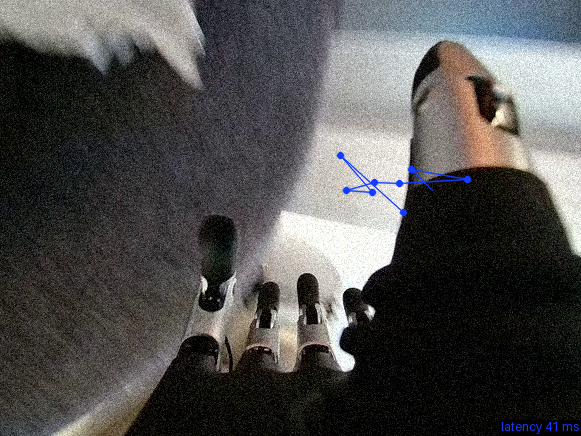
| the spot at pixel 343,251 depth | 1.21 metres |
